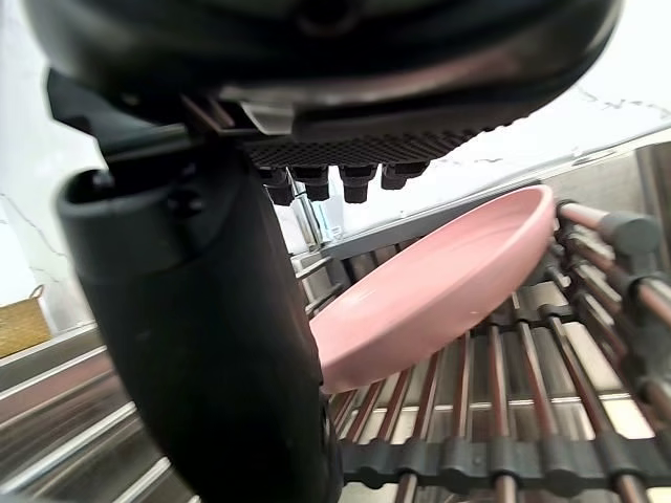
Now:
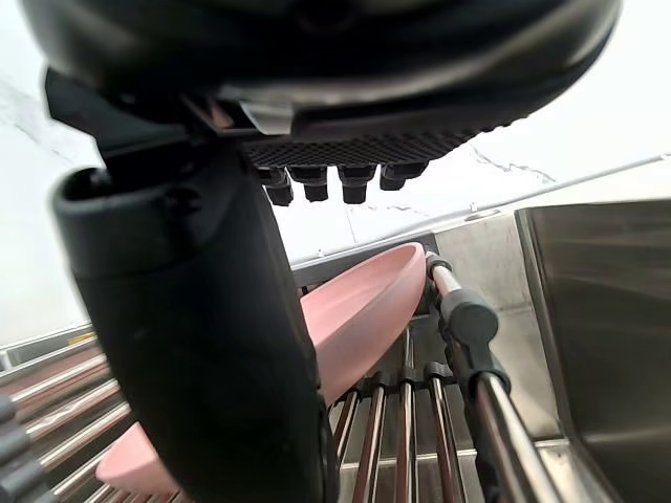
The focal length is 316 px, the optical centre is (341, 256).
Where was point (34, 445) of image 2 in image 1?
hidden
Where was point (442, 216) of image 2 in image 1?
[539, 165]
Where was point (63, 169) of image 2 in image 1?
hidden
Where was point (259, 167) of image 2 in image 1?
on the gripper
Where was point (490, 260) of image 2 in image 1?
[604, 204]
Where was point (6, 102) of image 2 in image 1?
hidden
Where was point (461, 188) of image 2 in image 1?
[562, 132]
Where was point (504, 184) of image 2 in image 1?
[614, 124]
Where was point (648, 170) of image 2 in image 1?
out of view
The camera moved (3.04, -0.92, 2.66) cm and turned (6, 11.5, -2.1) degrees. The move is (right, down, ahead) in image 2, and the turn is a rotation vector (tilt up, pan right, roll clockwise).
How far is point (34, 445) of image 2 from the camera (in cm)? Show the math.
Match in image 1: hidden, so can't triangulate
Depth by eye ~ 14.8 cm
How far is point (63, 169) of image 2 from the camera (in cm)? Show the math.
Match in image 1: hidden, so can't triangulate
Depth by eye ~ 53.0 cm
